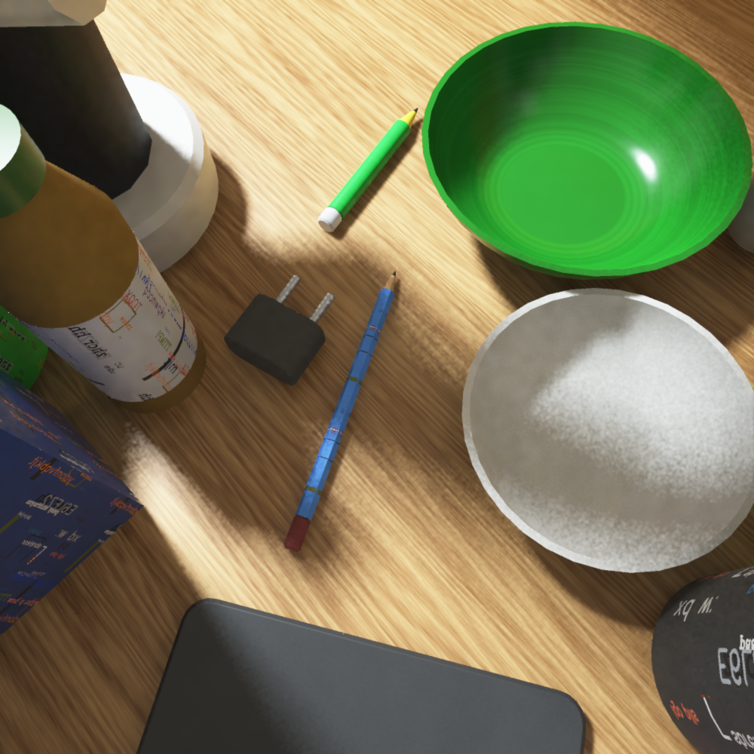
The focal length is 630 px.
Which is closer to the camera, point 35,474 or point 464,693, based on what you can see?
point 35,474

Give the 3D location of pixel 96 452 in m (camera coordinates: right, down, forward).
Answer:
(-0.123, 0.033, 0.277)

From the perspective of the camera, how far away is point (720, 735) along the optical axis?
19.4 centimetres

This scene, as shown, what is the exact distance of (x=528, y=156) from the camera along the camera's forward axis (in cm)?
32.9

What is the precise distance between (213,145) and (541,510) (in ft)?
0.83

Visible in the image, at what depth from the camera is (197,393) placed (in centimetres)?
28.7

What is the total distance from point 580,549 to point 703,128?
8.24 inches

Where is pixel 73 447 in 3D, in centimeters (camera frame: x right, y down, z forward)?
(-11.4, 2.7, 23.8)

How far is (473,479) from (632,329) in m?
0.09

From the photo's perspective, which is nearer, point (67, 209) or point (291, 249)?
point (67, 209)

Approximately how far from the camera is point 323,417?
0.28 m

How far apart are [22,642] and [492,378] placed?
215mm

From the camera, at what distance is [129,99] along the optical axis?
0.899 feet

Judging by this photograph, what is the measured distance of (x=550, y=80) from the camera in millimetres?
326

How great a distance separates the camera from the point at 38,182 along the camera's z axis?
0.17 meters

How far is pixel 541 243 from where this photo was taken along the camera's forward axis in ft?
1.01

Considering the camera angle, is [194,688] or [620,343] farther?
[620,343]
